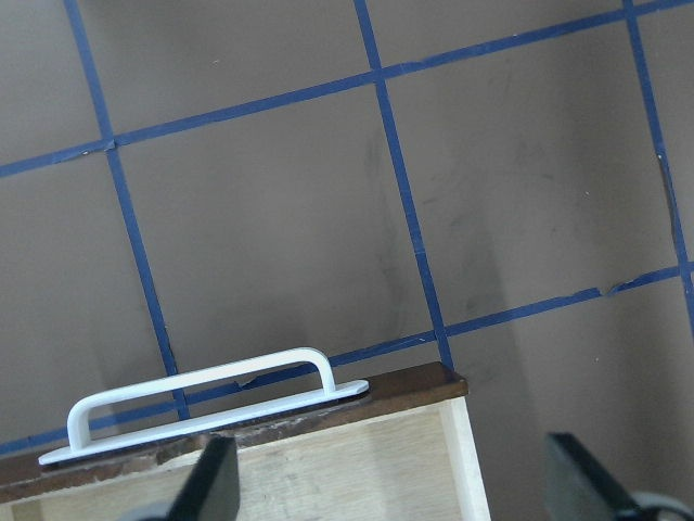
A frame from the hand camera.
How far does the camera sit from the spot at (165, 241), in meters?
0.45 meters
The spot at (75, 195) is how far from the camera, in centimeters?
44 centimeters
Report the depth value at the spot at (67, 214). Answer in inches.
17 inches
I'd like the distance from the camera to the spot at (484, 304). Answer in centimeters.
46 centimeters
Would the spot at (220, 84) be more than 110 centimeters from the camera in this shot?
no
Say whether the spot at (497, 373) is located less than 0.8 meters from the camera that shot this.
yes
